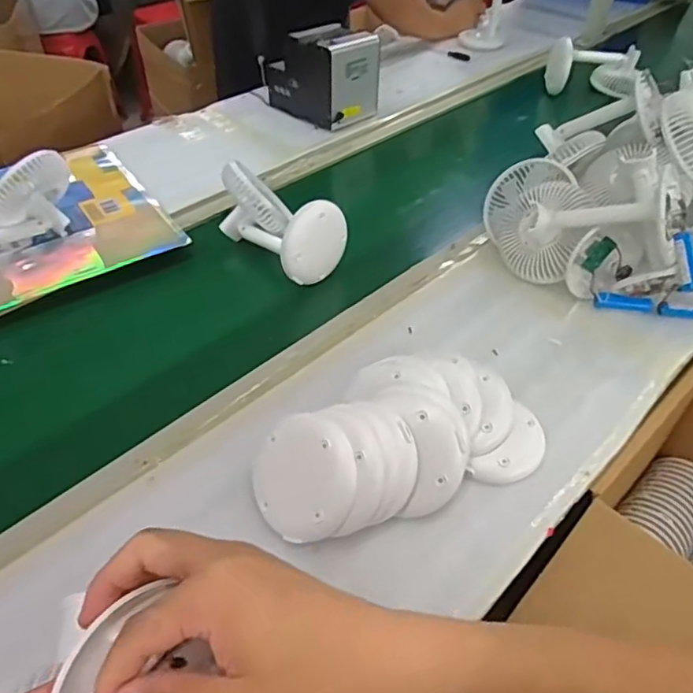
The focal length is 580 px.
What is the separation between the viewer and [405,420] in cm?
52.2

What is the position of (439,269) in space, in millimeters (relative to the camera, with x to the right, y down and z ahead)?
(127, -105, 795)

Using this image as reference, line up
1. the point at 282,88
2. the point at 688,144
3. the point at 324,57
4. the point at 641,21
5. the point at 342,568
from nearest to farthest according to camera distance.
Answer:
the point at 342,568 < the point at 688,144 < the point at 324,57 < the point at 282,88 < the point at 641,21

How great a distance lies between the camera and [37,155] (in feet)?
2.59

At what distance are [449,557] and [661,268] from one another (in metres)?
0.42

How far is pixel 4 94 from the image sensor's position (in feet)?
4.57

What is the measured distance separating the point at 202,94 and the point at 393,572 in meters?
1.64

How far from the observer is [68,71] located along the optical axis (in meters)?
1.41

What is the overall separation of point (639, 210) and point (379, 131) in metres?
0.55

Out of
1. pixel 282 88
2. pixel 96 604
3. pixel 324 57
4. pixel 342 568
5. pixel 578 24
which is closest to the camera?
pixel 96 604

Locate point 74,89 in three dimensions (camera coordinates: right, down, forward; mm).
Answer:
(-648, -612, 1382)

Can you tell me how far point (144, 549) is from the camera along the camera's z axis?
27.0 cm

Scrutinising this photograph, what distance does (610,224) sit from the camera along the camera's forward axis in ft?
2.28

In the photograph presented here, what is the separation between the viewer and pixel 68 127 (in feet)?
4.50

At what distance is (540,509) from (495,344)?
0.716 feet

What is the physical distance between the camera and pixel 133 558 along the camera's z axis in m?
0.27

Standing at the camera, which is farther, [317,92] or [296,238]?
[317,92]

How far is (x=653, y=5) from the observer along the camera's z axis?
1.79 metres

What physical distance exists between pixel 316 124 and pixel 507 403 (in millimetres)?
727

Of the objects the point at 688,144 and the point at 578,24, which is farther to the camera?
the point at 578,24

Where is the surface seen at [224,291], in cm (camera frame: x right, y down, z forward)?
(-18.3, -8.2, 86.8)

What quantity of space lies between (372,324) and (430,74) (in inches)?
34.87

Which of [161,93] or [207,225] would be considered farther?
[161,93]
